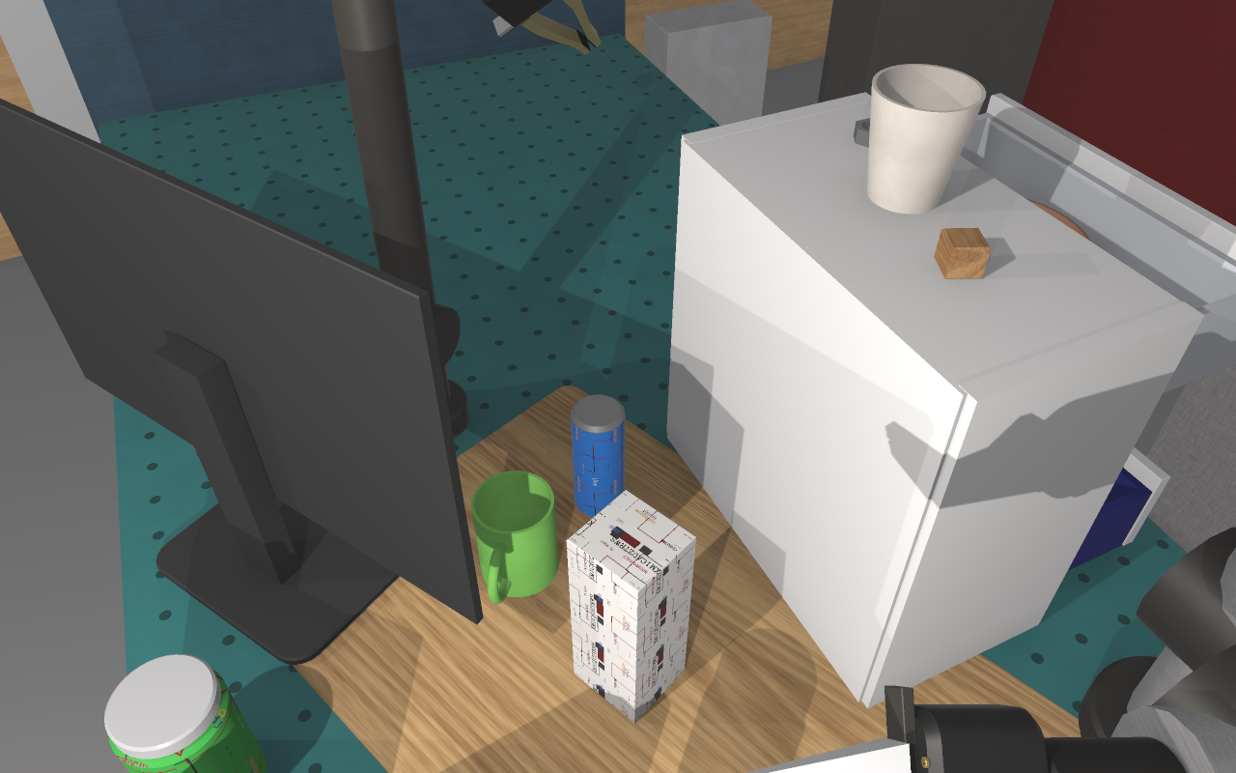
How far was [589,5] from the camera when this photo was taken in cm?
186.6

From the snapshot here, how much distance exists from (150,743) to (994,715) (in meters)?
0.55

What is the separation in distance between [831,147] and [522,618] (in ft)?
1.69

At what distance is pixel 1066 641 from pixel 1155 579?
0.13 meters

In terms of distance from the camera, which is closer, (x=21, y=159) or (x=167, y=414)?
(x=21, y=159)

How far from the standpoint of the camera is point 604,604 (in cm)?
72.9

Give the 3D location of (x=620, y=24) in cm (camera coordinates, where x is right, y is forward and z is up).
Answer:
(0.5, 191.8, 74.2)

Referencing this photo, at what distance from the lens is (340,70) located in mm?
1749

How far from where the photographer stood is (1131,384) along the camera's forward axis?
65.2cm

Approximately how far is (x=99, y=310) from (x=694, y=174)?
1.787ft

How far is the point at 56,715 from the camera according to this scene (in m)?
1.67

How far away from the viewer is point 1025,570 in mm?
785

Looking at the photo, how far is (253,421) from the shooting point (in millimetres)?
781

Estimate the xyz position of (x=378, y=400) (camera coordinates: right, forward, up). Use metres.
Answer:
(-0.162, 0.633, -0.009)

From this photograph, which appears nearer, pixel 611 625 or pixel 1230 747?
pixel 1230 747

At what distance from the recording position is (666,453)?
1051mm

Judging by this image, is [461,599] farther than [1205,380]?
No
